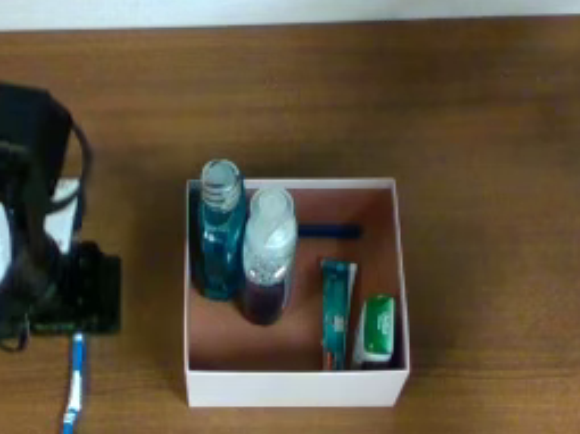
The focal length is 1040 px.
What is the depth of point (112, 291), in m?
0.79
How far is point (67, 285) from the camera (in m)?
0.77
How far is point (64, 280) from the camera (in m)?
0.76
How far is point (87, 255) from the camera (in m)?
0.78
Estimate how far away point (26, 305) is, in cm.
74.3
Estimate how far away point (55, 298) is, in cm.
75.9
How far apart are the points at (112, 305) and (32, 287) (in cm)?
8.1
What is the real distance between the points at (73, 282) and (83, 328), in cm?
3.5
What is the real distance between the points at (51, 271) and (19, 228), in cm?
10.2
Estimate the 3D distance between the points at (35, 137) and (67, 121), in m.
0.04
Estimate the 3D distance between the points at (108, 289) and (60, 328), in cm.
4.9
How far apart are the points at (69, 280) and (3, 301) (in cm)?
5.8
